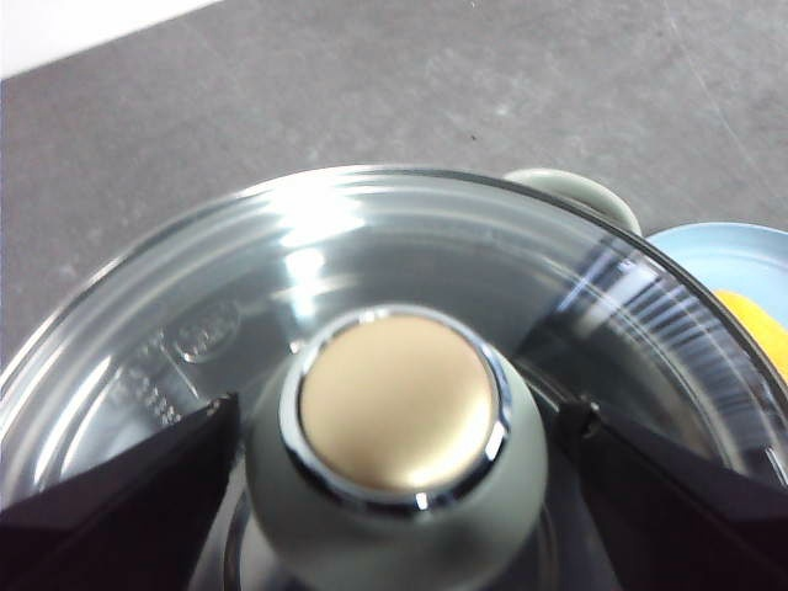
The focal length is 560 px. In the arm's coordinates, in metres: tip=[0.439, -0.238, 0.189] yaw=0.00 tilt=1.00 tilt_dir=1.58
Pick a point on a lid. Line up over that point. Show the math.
Lid: at (192, 319)
Where the gripper would land: (402, 409)
Error right in the picture ~ -0.076 m
Error up in the picture ~ 0.057 m
Picture right, in the arm's axes = (cos(yaw), sin(yaw)) = (cos(0.00), sin(0.00)) = (1.000, 0.000)
Picture up, in the arm's axes = (-sin(yaw), cos(yaw)) = (0.000, 1.000)
Move = error right * picture right + error up * picture up = -0.076 * (1.000, 0.000) + 0.057 * (0.000, 1.000) = (-0.076, 0.057) m
New position = tip + move = (0.439, -0.238) + (-0.076, 0.057) = (0.363, -0.181) m
Distance to move = sqrt((-0.076)**2 + 0.057**2) = 0.095 m
Already lined up (within 0.02 m)? 0.095 >= 0.02, so no
